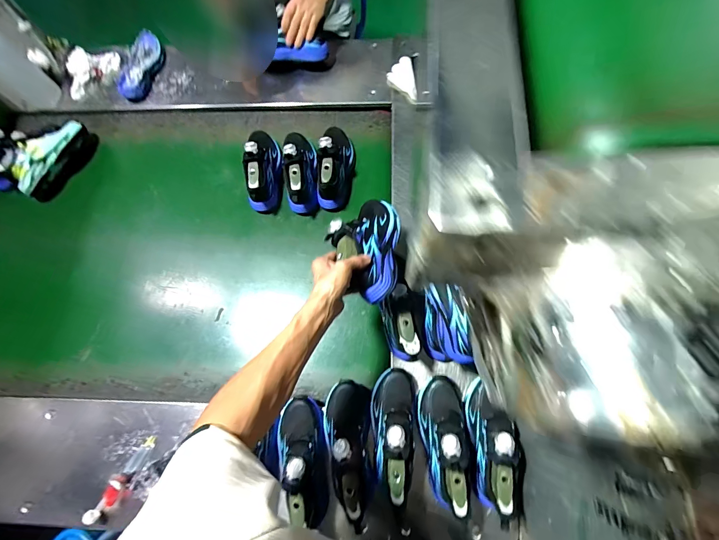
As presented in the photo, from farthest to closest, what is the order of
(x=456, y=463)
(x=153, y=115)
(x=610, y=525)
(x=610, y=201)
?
(x=153, y=115) > (x=456, y=463) > (x=610, y=525) > (x=610, y=201)

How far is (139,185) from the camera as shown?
91.1 cm

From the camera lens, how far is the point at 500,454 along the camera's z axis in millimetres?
582

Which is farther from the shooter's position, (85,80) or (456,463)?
(85,80)

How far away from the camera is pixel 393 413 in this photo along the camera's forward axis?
2.126ft

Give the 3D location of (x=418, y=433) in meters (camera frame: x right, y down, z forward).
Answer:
(0.118, 0.328, 0.692)

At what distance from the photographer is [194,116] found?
38.44 inches

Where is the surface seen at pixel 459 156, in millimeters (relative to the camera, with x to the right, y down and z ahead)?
(43, -49, 148)

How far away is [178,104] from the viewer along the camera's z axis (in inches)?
38.61

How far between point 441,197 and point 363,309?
684 millimetres

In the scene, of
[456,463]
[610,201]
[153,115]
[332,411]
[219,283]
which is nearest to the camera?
[610,201]

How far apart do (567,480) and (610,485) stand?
11.2 cm

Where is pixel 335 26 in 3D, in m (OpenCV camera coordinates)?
(-0.076, -0.767, 1.089)

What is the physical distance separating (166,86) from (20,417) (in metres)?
0.916

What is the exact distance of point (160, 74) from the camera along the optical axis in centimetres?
99.3

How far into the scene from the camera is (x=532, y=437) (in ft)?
2.003

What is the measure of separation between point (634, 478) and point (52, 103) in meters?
1.503

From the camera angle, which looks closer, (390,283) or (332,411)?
(390,283)

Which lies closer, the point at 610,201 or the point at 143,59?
the point at 610,201

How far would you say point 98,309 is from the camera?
3.010 feet

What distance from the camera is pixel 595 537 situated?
16.79 inches

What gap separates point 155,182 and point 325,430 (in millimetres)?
764

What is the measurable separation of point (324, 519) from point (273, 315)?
43.2 cm
